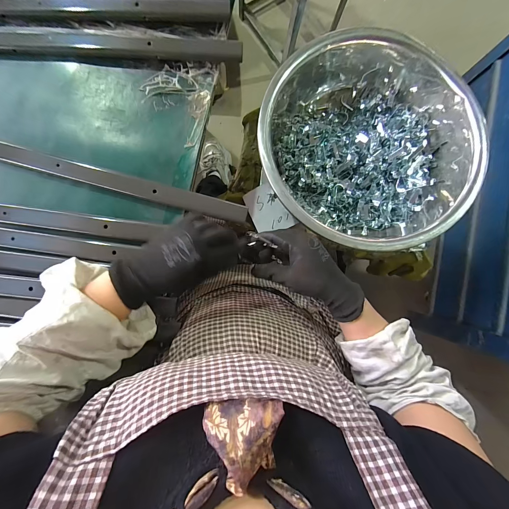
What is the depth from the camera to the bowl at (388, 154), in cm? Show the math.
Opposite edges: (257, 140), (488, 140)
Actual size across the line of sight ≈ 42.8 cm
Size in the image = 488 − 257 = 231 px
Focal length ≈ 250 px
Distance from the camera = focal length × actual size / size in the image = 250 × 42.8 / 231 = 46.3 cm
